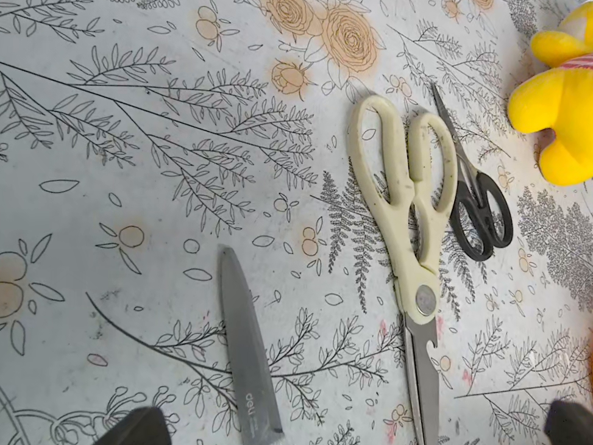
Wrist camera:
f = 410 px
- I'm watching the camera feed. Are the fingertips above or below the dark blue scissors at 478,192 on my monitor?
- The fingertips appear below the dark blue scissors at 478,192 in the shot.
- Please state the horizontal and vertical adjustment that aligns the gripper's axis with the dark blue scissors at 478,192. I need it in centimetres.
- You'd move 9.0 centimetres right and 4.3 centimetres down.
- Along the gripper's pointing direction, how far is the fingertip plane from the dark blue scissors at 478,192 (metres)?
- Roughly 0.191 metres.
